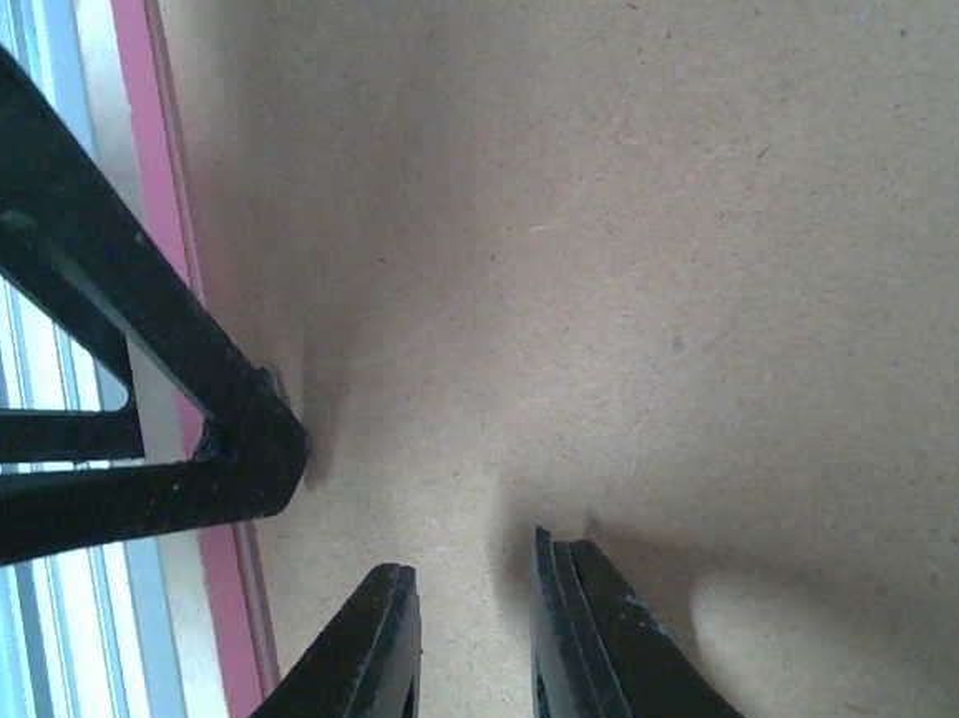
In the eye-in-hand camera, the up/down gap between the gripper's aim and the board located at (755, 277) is 43 millimeters up.
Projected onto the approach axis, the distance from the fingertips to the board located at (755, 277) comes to 10 millimeters.
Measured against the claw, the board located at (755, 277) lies right.
